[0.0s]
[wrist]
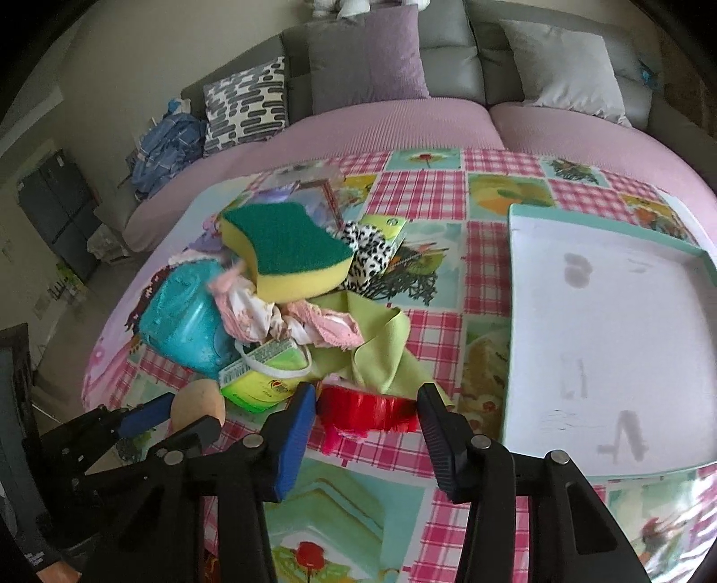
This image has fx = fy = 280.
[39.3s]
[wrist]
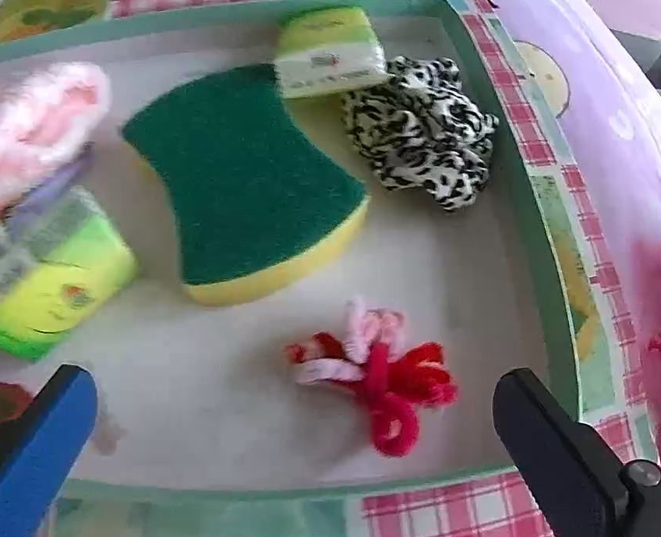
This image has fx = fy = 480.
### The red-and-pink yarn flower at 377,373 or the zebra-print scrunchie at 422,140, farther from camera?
The zebra-print scrunchie is deeper.

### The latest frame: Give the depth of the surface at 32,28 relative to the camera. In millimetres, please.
Roughly 266 mm.

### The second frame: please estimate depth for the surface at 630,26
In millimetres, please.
The depth is 548 mm.

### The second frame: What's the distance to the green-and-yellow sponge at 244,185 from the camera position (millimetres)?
Estimated at 174 mm.

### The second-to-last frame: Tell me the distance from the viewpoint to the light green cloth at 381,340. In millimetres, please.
The depth is 189 mm.

